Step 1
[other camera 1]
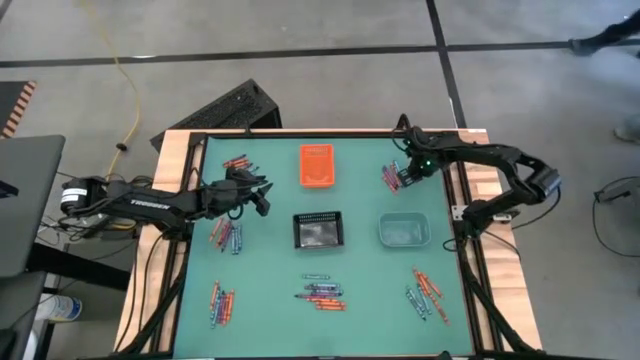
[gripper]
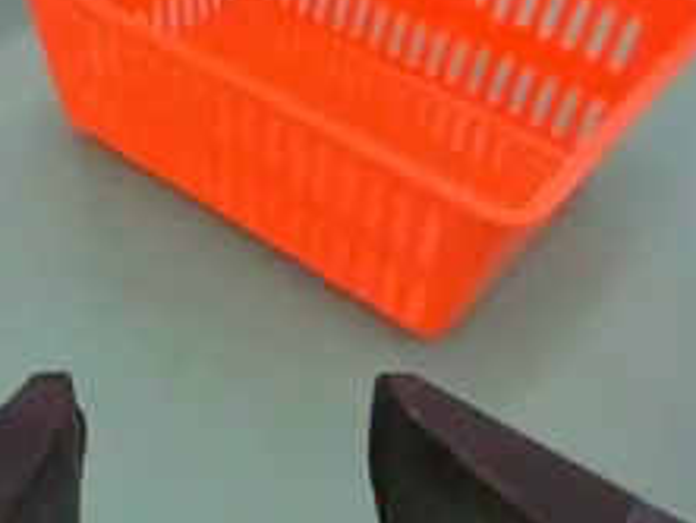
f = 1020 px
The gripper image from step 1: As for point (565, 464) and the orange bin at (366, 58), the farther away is the orange bin at (366, 58).
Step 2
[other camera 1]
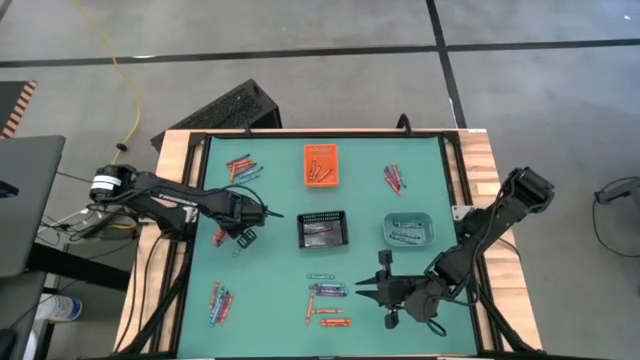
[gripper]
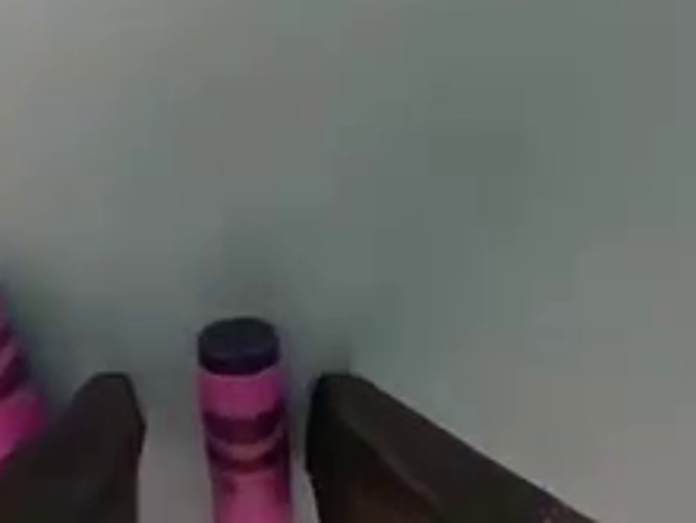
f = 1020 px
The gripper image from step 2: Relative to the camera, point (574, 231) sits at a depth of 94 millimeters.
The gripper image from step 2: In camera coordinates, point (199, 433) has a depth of 98 millimeters.
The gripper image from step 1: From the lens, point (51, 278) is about 251 millimeters away.
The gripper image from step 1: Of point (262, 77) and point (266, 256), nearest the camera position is point (266, 256).
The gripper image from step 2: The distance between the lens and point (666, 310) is 97 millimeters.
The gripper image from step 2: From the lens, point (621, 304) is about 96 millimeters away.
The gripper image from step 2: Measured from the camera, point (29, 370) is 95 millimeters away.
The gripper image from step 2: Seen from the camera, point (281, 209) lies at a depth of 91 millimeters.
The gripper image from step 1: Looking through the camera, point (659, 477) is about 239 millimeters away.
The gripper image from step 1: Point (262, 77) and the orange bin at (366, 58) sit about 34 millimeters from each other.
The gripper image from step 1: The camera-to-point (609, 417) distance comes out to 250 millimeters.
